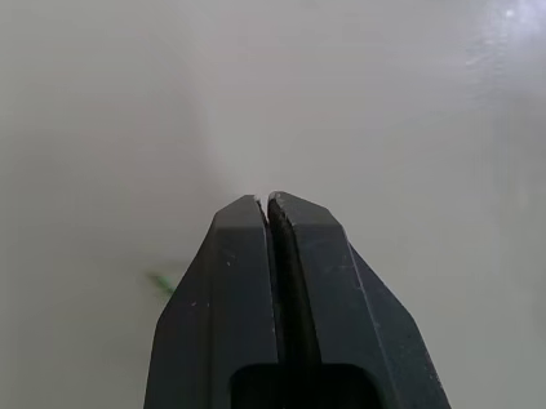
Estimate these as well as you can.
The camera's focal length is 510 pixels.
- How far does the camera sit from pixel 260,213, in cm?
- 8.2 cm
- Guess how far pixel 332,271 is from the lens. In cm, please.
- 6.8 cm
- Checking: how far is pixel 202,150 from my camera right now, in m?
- 0.136 m
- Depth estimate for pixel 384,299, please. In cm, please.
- 6.8 cm
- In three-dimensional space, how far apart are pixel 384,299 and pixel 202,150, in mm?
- 81 mm
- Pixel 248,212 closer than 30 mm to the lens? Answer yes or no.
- No
